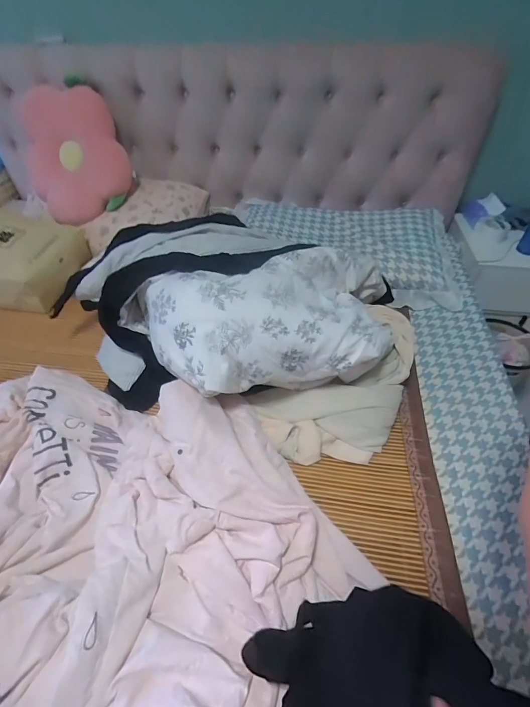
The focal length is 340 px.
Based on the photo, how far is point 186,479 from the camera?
1.995 feet

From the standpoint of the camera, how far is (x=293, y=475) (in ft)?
2.26

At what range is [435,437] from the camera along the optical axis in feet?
2.44

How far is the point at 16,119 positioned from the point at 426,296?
64.71 inches

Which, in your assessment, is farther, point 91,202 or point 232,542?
point 91,202

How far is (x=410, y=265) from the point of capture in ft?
3.35

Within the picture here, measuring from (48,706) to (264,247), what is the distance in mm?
865

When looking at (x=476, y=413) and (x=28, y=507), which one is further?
(x=476, y=413)

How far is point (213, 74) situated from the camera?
3.492 ft

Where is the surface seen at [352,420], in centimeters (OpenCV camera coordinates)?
(18.8, 14.3, 73.3)

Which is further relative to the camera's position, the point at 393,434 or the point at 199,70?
the point at 199,70

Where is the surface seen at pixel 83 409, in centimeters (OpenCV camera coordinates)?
(-39.4, 12.1, 74.1)

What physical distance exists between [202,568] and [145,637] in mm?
110

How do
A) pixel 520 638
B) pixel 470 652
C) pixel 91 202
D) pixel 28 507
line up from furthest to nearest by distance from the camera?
pixel 91 202 > pixel 28 507 > pixel 520 638 > pixel 470 652

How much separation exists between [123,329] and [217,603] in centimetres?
60.6

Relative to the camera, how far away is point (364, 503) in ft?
2.17

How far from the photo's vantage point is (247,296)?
67.7 centimetres

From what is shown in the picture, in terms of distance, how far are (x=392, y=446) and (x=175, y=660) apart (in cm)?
52.7

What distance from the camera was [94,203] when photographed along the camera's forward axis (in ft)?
4.04

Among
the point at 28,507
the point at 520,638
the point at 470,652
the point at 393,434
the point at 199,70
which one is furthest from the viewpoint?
the point at 199,70

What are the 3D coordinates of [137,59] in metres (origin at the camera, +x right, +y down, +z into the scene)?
(-0.411, -0.949, 1.103)

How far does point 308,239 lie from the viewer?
3.910 ft

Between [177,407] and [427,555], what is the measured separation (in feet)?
1.73
